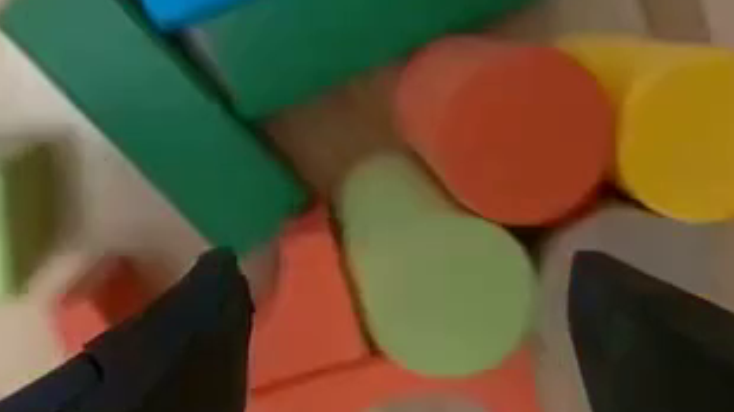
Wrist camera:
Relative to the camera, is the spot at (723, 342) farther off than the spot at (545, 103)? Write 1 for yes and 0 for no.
0
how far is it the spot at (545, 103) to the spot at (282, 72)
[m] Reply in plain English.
The straight-line distance between the spot at (545, 103) and the spot at (282, 72) is 0.063 metres.
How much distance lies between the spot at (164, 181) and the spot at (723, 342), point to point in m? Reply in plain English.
The spot at (723, 342) lies at a distance from the spot at (164, 181) of about 0.122 metres.
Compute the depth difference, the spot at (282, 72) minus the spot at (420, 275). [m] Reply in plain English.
Depth-wise, the spot at (282, 72) exceeds the spot at (420, 275) by 0.034 metres.
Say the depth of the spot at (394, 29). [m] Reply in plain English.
The z-distance from the camera to the spot at (394, 29) is 0.165 metres.
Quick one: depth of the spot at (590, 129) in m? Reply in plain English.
The spot at (590, 129) appears at a camera distance of 0.126 metres.
